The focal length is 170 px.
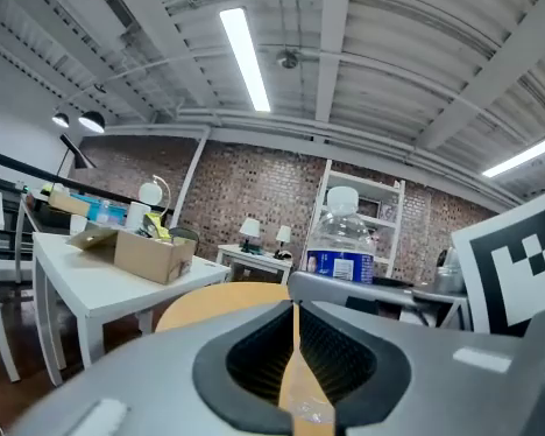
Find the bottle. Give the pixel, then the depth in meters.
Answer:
[339,251], 0.134 meters

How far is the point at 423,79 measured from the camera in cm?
97.6

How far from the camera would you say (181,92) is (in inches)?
101.39

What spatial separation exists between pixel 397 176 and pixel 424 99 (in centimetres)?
121.0

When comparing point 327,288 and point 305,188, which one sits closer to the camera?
point 327,288

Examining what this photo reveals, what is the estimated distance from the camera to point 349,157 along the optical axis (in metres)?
2.485

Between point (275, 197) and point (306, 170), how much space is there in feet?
2.086

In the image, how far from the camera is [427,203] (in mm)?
2172

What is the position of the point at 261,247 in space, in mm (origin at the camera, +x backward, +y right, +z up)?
(-2548, -164, -433)

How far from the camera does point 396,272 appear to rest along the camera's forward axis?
2145 millimetres

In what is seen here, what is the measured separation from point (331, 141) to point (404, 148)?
1.133 metres

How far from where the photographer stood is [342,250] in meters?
0.134

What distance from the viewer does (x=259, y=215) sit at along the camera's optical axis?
2623 millimetres

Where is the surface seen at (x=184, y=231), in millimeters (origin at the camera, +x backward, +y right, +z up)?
(-2143, -1116, -172)

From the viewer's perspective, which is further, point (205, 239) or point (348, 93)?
point (205, 239)

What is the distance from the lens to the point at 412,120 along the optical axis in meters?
1.805

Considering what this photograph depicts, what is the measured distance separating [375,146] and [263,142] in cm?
173.8

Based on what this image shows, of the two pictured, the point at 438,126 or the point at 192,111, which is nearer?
the point at 438,126
